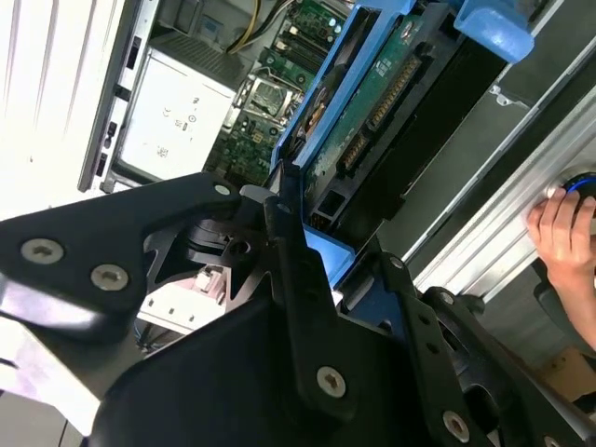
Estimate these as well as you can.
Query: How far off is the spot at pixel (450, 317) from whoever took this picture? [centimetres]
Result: Its depth is about 11.2 cm.
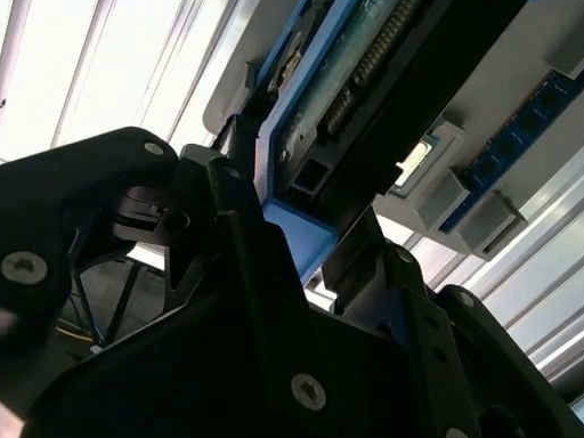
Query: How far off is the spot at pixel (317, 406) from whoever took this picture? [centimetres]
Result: Its depth is about 6.4 cm.
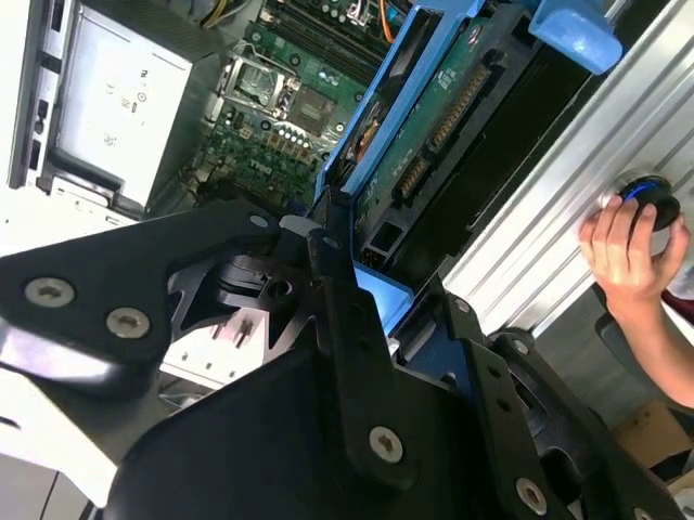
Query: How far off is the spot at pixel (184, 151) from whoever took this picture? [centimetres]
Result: Its depth is about 42.1 cm.
